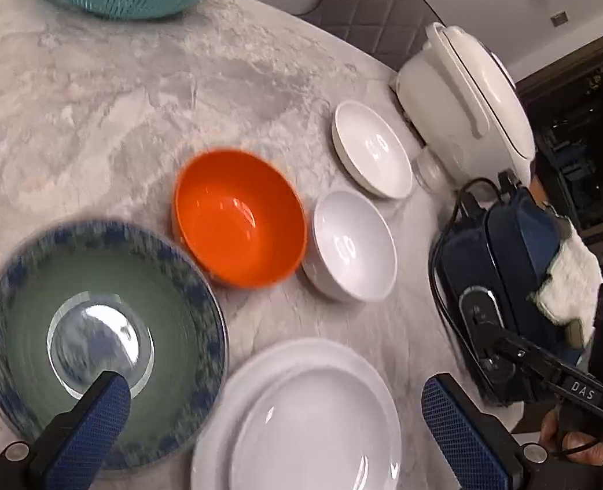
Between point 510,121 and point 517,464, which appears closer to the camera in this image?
point 517,464

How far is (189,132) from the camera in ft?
1.032

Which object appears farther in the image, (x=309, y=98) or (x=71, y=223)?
(x=309, y=98)

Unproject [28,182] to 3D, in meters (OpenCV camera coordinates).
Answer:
(-0.200, -0.052, 0.203)

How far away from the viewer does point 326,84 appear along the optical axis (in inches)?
20.04

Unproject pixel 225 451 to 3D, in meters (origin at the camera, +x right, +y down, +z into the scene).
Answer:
(-0.050, 0.138, 0.207)

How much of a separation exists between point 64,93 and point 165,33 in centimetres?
16.1

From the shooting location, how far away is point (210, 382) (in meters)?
0.205

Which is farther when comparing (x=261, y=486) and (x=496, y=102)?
(x=496, y=102)

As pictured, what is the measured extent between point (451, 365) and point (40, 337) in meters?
0.478

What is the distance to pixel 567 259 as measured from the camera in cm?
40.1

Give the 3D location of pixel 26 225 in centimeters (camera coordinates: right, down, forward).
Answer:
(-19.1, -1.9, 19.4)

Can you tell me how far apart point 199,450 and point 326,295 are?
19.4 centimetres

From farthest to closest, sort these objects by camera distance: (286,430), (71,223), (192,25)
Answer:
(192,25), (286,430), (71,223)

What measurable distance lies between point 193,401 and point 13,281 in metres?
0.133

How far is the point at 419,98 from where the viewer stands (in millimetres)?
586

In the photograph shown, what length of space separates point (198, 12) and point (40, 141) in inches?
11.98

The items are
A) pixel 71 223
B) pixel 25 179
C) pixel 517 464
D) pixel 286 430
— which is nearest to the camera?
pixel 517 464

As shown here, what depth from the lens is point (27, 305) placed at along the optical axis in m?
0.162

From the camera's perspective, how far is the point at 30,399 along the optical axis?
145mm

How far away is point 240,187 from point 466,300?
34.7cm

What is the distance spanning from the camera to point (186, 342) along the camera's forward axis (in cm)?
21.8

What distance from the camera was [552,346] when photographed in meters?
0.374
